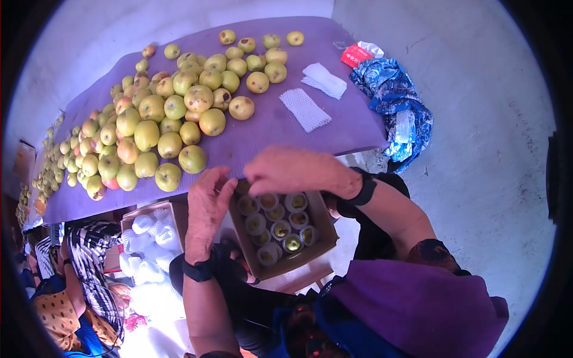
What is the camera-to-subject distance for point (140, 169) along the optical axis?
0.330m

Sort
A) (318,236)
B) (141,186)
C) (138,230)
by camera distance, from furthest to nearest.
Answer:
(318,236) > (138,230) > (141,186)

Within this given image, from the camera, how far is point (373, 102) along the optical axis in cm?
44.5

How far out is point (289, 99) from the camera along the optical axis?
0.437 meters

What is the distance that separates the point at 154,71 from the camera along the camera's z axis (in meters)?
0.523

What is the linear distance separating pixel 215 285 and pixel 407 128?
0.564 m

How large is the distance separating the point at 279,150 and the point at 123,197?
1.483ft

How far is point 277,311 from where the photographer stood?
321 mm

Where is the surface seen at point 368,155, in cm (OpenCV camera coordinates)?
(43.4, -11.0, 82.7)

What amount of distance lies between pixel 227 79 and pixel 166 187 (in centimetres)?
30.7

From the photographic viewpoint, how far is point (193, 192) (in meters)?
0.268

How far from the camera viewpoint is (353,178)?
23.1 cm

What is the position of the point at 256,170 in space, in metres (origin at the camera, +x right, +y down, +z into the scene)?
(-0.036, -0.011, 0.266)

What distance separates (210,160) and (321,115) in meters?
0.286

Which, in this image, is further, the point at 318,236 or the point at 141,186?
the point at 318,236

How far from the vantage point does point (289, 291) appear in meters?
0.663

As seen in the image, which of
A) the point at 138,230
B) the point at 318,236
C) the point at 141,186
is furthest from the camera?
the point at 318,236

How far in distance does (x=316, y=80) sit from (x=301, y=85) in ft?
0.157

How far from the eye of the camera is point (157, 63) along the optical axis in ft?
1.814

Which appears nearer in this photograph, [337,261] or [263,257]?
[263,257]

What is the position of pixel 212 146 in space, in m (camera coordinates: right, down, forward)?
(-0.162, -0.074, 0.410)

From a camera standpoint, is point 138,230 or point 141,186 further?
point 138,230

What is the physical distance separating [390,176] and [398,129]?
143 millimetres
